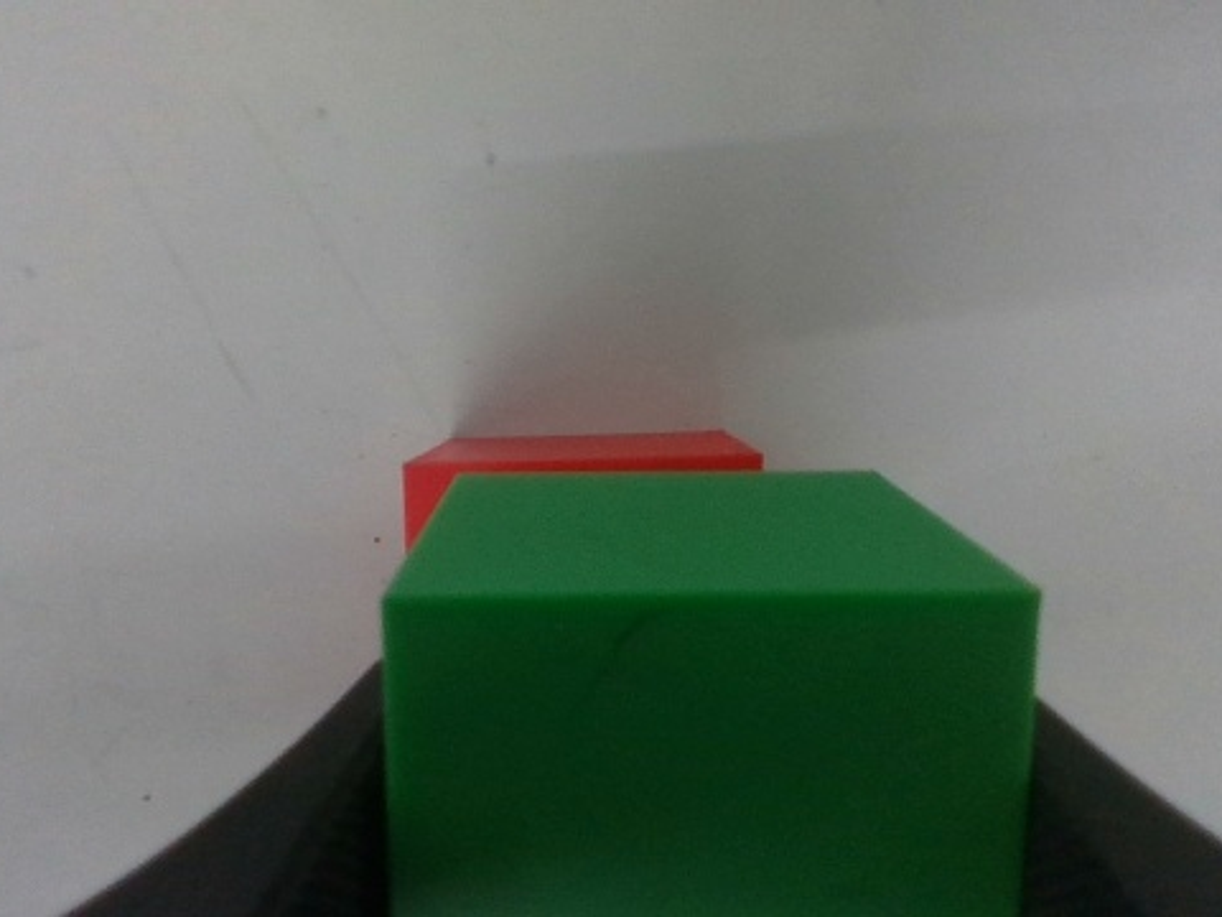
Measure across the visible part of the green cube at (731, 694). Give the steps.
Actual span: about 5.5 cm
Edge pixels: (385, 694), (1032, 694)
Span in the image = 1032 - 385 = 647 px
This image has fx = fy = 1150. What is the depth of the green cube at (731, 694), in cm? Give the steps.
Depth = focal length * actual span / span in the image = 1150 * 5.5 / 647 = 9.8 cm
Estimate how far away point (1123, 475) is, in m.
0.214
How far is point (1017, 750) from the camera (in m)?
0.096
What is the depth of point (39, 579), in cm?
20.7
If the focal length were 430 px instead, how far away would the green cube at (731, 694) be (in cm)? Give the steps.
Depth = focal length * actual span / span in the image = 430 * 5.5 / 647 = 3.7 cm
